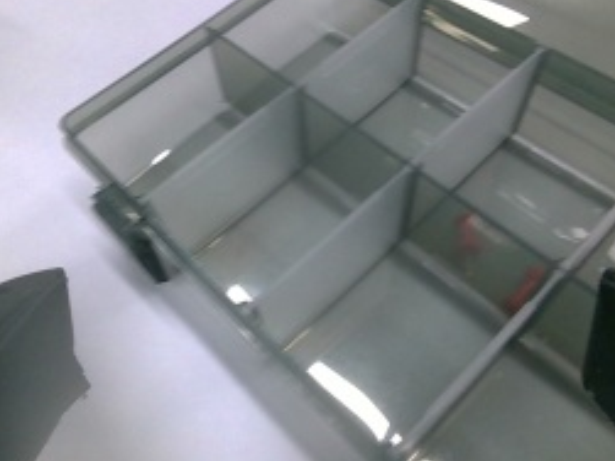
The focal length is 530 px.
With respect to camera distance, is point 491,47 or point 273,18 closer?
point 491,47

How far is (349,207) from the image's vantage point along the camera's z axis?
0.20 metres

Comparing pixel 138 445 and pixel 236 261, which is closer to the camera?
pixel 138 445

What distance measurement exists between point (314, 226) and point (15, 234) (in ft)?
0.38

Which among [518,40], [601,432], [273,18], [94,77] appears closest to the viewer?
[601,432]

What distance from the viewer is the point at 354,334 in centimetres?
17.2

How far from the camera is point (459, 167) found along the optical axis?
0.19 m

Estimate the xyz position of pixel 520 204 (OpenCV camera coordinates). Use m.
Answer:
(0.075, -0.009, 0.193)

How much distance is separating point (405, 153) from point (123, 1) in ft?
0.56

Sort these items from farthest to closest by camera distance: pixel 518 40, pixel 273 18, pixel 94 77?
pixel 94 77 → pixel 273 18 → pixel 518 40

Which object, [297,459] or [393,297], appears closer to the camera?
[297,459]

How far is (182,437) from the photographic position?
0.16 m

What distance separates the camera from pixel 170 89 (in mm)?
199

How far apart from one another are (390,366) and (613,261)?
82 mm

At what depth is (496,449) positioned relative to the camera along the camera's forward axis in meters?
0.15

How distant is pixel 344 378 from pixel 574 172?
0.371ft

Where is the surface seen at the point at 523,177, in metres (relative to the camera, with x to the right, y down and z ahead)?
(0.078, -0.019, 0.199)

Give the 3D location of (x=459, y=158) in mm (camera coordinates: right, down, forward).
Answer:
(50, -24, 182)

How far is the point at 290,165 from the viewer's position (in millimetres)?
200

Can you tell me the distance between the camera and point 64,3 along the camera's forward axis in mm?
278

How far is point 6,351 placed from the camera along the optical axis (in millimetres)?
68

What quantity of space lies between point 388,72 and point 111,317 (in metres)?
0.14

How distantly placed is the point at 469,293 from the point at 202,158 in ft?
0.31
